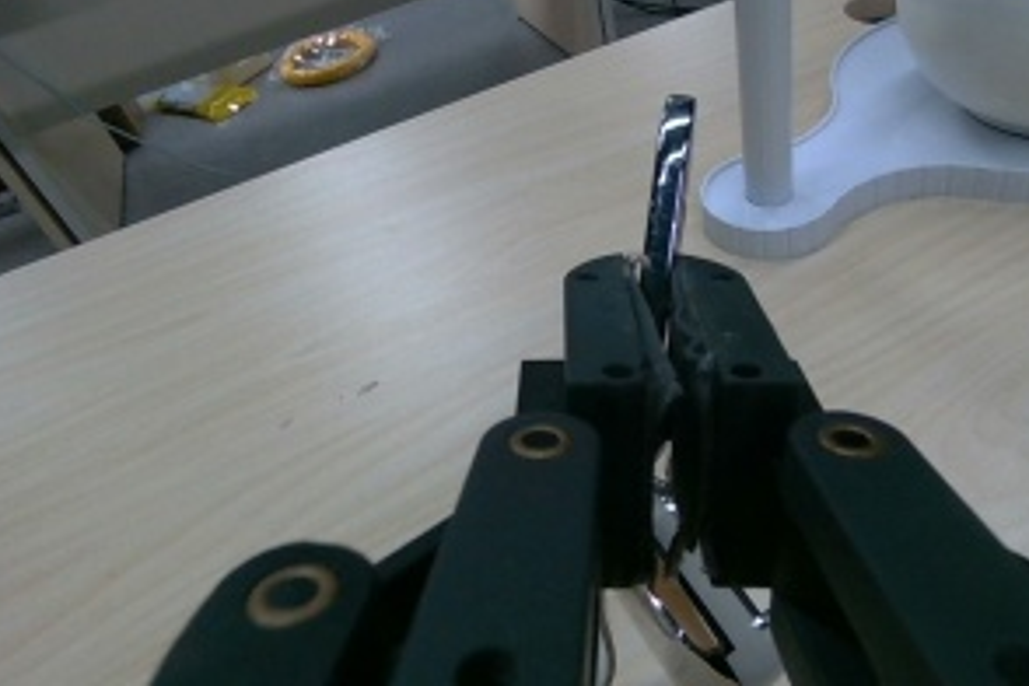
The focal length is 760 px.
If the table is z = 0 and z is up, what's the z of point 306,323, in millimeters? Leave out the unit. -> 0
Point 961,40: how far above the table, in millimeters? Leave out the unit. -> 67
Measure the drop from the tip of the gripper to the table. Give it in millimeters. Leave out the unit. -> 130
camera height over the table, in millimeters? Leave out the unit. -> 209
